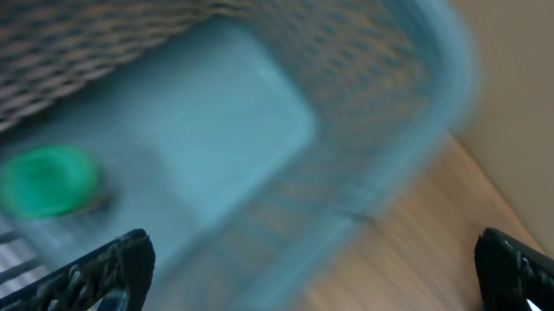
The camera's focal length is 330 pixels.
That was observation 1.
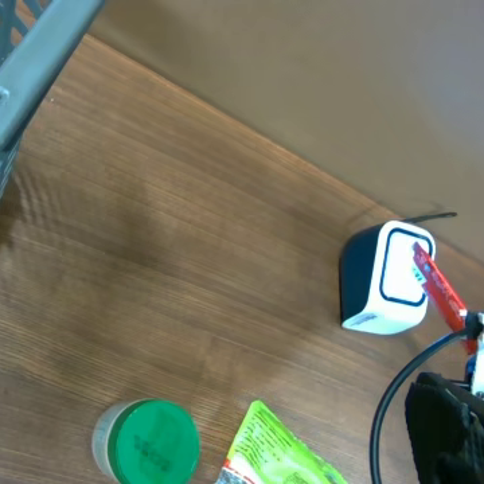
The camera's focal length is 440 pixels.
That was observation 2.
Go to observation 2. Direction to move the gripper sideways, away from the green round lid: right.
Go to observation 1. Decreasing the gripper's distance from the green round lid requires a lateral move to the left.
